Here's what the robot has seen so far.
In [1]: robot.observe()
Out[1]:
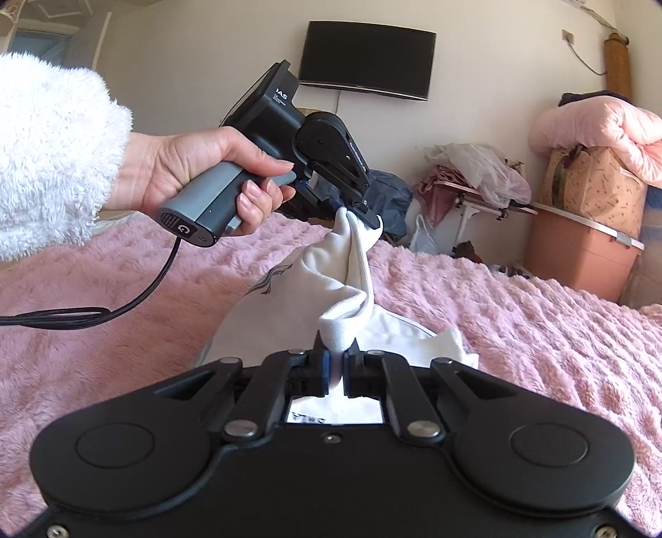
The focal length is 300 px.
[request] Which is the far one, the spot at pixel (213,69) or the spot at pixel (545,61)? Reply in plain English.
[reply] Of the spot at pixel (213,69) and the spot at pixel (545,61), the one with the larger depth is the spot at pixel (213,69).
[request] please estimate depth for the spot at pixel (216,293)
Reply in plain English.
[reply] From where the picture was taken, the spot at pixel (216,293) is about 44.6 centimeters away.
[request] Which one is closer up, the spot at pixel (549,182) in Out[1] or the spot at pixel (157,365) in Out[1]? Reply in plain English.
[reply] From the camera's viewpoint, the closer of the spot at pixel (549,182) in Out[1] and the spot at pixel (157,365) in Out[1] is the spot at pixel (157,365) in Out[1].
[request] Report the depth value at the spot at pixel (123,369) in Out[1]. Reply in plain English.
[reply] The distance from the camera to the spot at pixel (123,369) in Out[1] is 25.6 centimeters.
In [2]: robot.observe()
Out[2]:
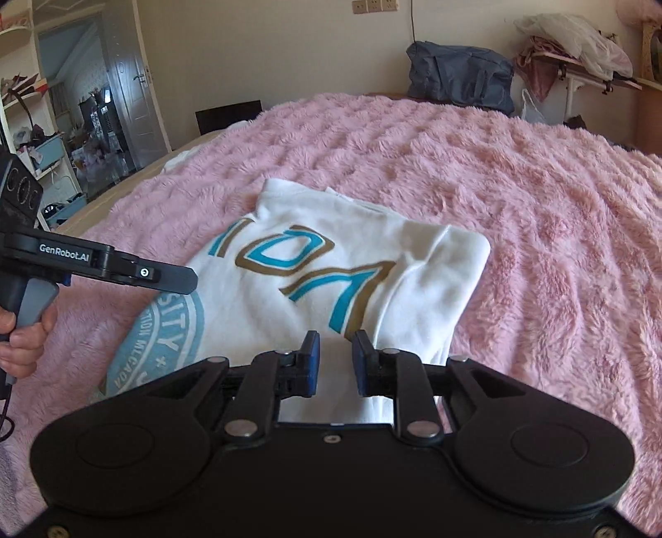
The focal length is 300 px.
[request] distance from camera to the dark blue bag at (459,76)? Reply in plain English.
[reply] From where the picture was taken, the dark blue bag at (459,76) is about 112.2 centimeters away.
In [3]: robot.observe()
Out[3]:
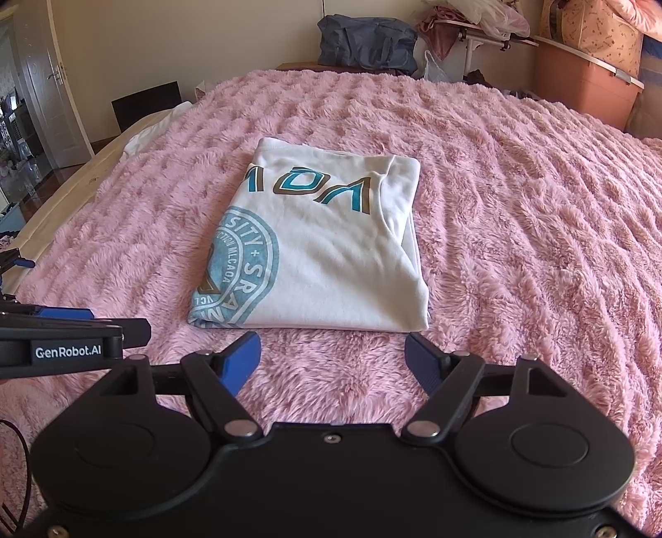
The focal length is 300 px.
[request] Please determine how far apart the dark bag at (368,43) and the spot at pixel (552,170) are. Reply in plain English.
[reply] The segment joining the dark bag at (368,43) and the spot at pixel (552,170) has a length of 129.2 centimeters.
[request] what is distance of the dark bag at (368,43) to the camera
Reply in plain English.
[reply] The dark bag at (368,43) appears at a camera distance of 127.3 centimeters.
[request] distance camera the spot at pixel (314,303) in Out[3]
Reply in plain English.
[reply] The camera is separated from the spot at pixel (314,303) in Out[3] by 28.7 centimeters.
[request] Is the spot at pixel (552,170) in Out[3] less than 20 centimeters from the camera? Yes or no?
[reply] No
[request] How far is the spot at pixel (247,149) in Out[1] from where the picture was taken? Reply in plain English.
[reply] Measured from the camera, the spot at pixel (247,149) in Out[1] is 20.8 centimeters away.
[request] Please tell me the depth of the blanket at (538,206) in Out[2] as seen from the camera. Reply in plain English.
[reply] The distance between the lens and the blanket at (538,206) in Out[2] is 29.9 centimeters.
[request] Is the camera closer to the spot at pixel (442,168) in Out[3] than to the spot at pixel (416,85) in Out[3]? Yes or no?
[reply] Yes
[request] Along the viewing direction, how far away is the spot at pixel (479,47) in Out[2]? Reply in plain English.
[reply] The camera sees the spot at pixel (479,47) in Out[2] at a depth of 102.2 centimeters.
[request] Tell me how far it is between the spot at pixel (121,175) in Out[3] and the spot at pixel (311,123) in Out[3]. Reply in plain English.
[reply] As the crow flies, the spot at pixel (121,175) in Out[3] to the spot at pixel (311,123) in Out[3] is 41.8 centimeters.
